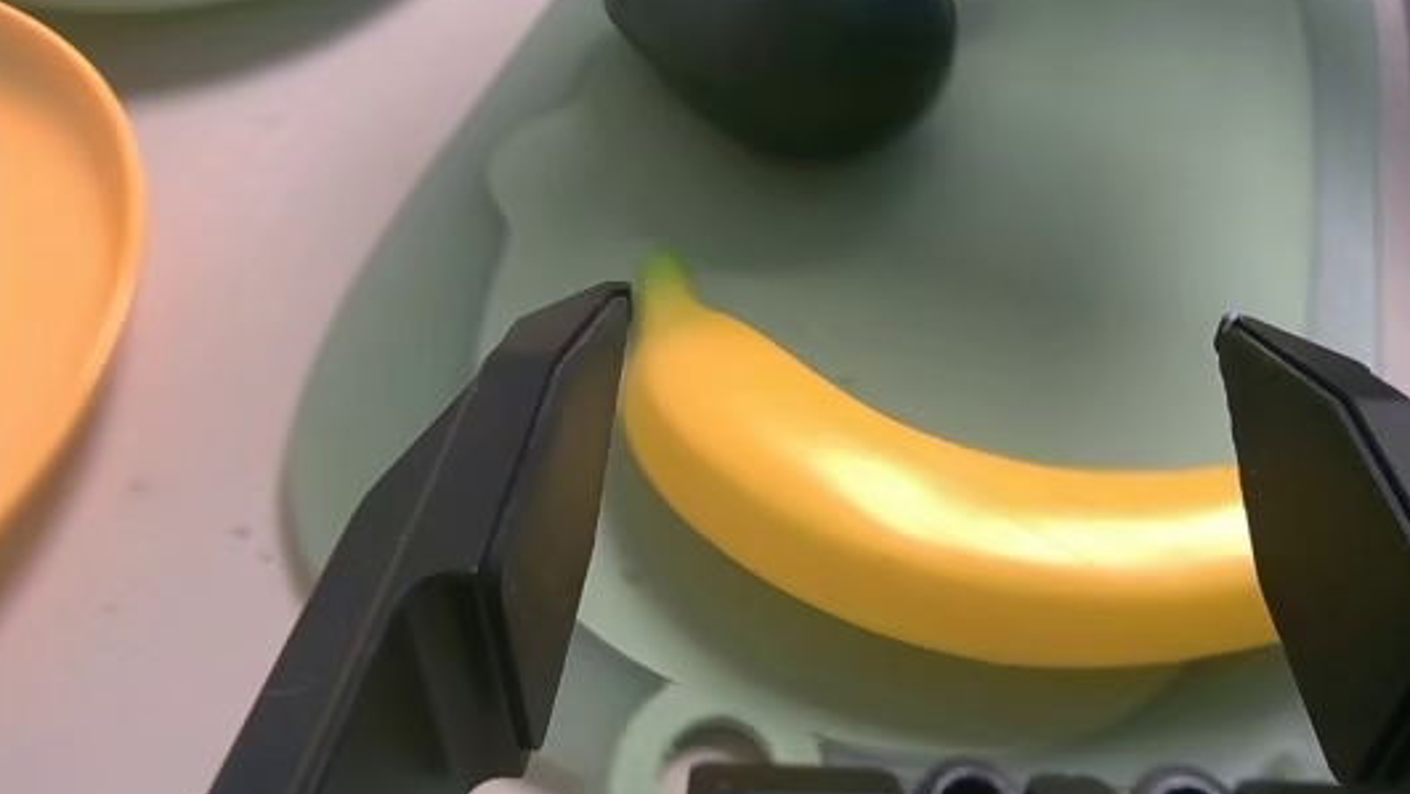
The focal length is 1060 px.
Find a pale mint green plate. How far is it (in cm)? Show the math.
Position in the image: (1143, 160)
Edges: (423, 181), (1375, 68)
Size in pixels = sqrt((1375 - 423)**2 + (181 - 68)**2) = 959 px
Physical size ~ 25.3 cm
Distance = focal length * physical size / size in pixels = 1060 * 25.3 / 959 = 28.0 cm
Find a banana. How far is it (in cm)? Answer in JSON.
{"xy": [959, 551], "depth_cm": 17.7}
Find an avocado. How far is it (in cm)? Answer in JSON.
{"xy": [782, 6], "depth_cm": 22.5}
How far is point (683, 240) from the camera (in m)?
0.244
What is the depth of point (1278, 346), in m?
0.113
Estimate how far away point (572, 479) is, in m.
0.102
